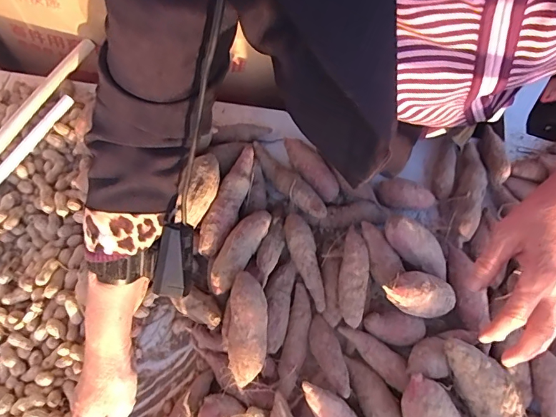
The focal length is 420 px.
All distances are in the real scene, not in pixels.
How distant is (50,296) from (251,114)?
367 millimetres

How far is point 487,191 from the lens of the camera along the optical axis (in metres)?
0.585

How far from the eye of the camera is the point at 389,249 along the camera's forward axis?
524mm

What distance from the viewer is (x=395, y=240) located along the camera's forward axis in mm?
514

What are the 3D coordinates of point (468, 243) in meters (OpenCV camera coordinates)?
(0.254, 0.047, 0.565)

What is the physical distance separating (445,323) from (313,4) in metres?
0.443

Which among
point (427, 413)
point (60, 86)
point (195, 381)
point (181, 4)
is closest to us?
point (181, 4)

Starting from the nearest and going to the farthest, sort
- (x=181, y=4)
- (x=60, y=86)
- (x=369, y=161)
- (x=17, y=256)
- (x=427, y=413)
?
(x=181, y=4)
(x=369, y=161)
(x=427, y=413)
(x=17, y=256)
(x=60, y=86)

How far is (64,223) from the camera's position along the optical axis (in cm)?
56.1

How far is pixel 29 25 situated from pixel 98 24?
0.425ft

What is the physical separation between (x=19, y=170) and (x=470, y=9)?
58.4cm

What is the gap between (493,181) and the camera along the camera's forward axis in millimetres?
583

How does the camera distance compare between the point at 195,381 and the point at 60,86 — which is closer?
the point at 195,381

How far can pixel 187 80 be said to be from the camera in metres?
0.314

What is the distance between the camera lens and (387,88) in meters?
0.279

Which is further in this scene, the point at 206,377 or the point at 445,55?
the point at 206,377

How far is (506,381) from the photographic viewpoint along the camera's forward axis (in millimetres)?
459

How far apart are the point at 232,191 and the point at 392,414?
1.049 feet

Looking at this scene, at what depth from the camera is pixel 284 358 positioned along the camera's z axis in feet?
1.656

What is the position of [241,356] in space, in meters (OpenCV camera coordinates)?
(-0.040, 0.159, 0.455)

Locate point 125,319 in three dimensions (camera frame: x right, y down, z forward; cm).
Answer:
(-14.7, 10.6, 40.4)

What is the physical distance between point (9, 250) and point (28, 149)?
143mm
